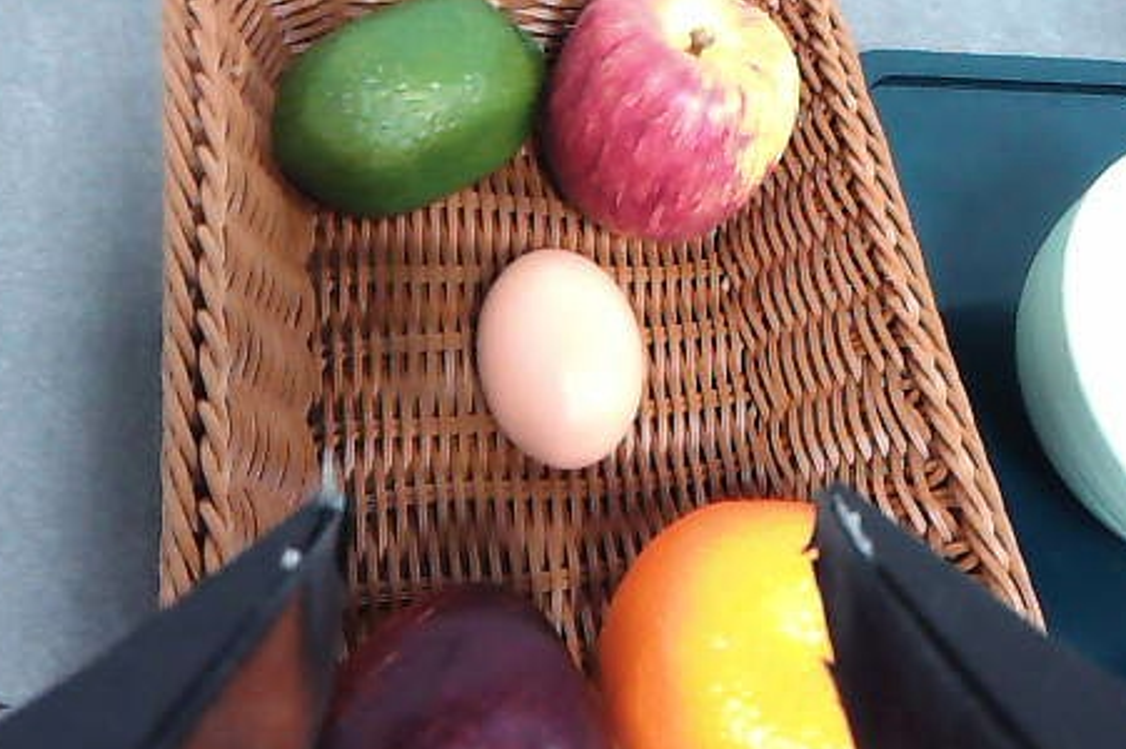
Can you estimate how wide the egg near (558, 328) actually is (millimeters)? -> 44mm
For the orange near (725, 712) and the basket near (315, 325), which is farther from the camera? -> the basket
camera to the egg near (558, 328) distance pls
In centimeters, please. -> 29.6cm
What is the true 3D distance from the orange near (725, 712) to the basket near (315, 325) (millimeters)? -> 149mm
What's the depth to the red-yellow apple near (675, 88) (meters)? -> 0.300m
